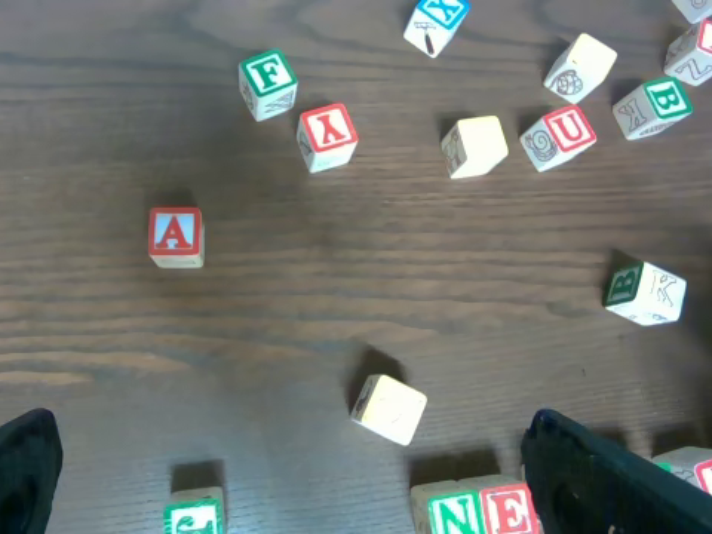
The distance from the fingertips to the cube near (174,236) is 0.207m.
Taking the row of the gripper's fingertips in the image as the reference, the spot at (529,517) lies below it.
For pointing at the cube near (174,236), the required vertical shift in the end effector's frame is down.
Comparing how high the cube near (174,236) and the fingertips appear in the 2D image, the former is higher.
